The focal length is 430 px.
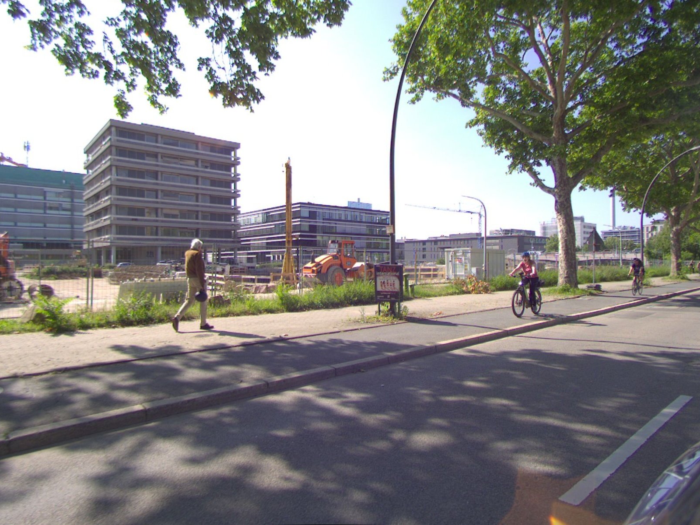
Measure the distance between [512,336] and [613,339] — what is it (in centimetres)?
185

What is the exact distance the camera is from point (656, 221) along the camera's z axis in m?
39.4

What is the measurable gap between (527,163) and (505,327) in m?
15.1

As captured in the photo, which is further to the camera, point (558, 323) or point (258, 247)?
point (258, 247)

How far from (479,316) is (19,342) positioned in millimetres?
10014

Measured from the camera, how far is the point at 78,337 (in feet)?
25.7

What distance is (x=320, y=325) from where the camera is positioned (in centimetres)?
976

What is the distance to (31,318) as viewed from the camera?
8605mm

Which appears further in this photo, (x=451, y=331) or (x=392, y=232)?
(x=392, y=232)

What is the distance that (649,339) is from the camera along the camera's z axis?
348 inches

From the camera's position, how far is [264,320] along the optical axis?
1037 cm

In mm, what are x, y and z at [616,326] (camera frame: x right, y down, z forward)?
(6562, 1511, 11073)

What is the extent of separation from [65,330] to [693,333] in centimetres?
1327

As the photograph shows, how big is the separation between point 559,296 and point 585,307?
2758mm

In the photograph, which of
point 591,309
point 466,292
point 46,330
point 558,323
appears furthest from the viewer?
point 466,292

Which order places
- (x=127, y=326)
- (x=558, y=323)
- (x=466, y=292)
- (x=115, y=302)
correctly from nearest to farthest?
(x=127, y=326), (x=115, y=302), (x=558, y=323), (x=466, y=292)

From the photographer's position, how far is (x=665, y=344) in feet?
27.7

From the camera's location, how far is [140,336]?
810 cm

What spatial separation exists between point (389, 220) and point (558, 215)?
41.0ft

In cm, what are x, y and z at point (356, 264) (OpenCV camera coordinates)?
(38, 10, 2881)

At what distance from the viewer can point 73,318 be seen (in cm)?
887

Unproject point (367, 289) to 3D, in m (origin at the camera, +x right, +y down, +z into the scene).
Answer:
(0.59, 0.90, 15.06)

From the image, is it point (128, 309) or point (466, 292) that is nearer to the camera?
point (128, 309)
